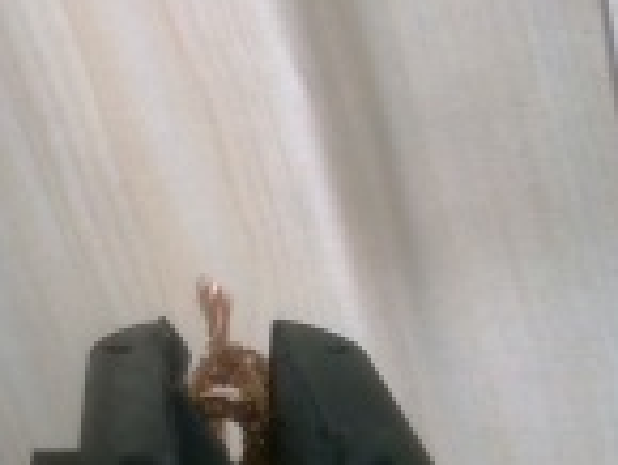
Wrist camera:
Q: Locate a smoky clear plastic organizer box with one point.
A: not in frame
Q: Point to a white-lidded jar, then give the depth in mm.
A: can't see any white-lidded jar
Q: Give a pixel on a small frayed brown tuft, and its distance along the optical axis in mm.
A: column 223, row 386, 106 millimetres
